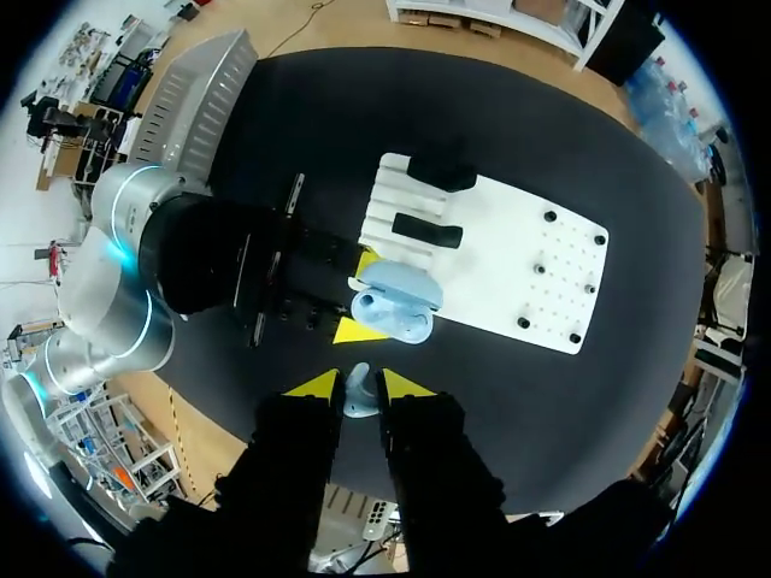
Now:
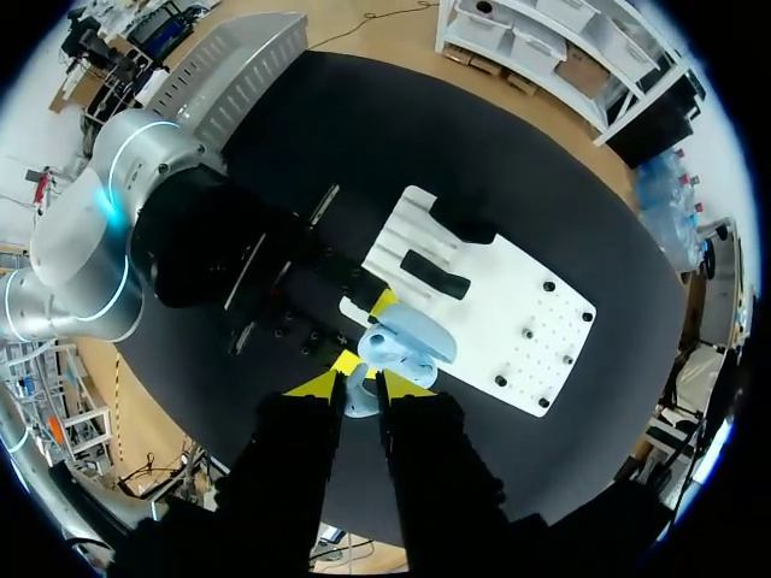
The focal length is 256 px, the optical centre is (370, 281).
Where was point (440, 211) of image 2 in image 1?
[417, 169]
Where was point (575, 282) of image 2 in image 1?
[577, 207]
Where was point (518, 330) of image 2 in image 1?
[529, 267]
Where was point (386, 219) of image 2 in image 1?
[370, 191]
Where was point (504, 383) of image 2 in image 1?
[527, 324]
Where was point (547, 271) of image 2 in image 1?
[544, 201]
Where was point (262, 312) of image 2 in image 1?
[265, 302]
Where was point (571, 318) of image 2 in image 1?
[583, 244]
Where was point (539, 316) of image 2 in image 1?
[547, 248]
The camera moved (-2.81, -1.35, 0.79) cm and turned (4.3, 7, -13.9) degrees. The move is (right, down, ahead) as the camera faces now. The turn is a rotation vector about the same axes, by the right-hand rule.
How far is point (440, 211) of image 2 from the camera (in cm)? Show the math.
In image 1: (417, 169)
Lens distortion: too large to triangulate
Estimated depth ≈ 23.3 cm
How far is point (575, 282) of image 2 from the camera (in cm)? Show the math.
In image 1: (577, 207)
Lens distortion: too large to triangulate
Estimated depth ≈ 24.4 cm
